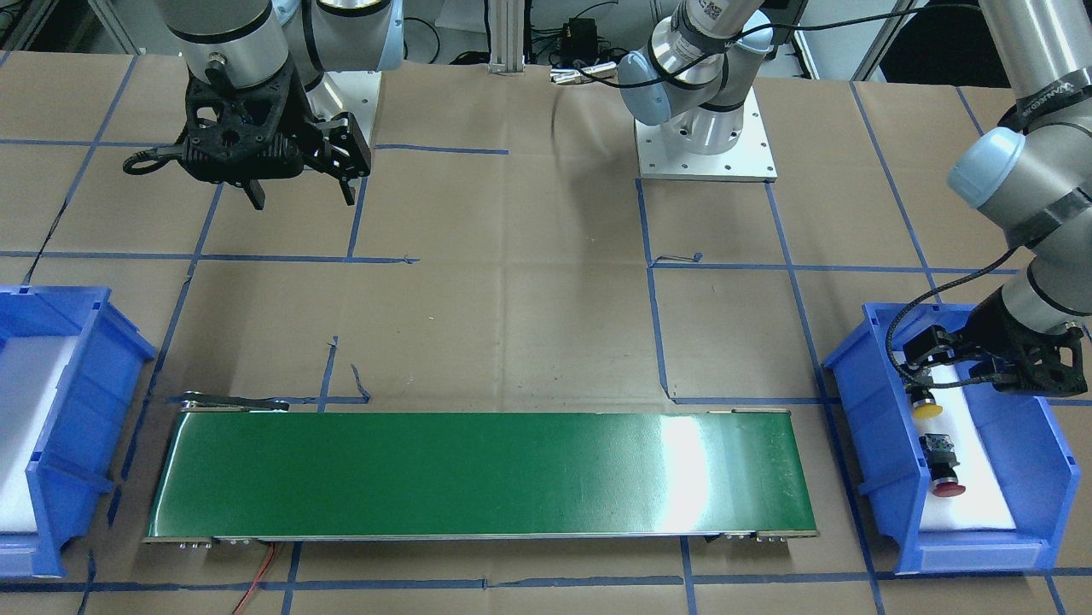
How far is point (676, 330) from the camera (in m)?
0.933
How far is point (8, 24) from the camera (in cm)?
229.5
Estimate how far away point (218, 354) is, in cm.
86.8
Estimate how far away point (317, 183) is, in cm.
103.9
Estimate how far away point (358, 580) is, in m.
0.730
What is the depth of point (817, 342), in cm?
92.6
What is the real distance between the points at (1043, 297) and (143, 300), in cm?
115.6
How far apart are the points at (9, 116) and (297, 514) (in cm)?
99.4
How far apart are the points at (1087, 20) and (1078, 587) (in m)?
0.684
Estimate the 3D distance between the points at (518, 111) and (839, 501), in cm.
85.7
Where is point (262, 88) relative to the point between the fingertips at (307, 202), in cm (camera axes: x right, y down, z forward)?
3.1, -5.8, -16.3
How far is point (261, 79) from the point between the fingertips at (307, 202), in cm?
18.2
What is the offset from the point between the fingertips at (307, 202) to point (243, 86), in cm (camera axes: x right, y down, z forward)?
2.2, -5.5, -17.4
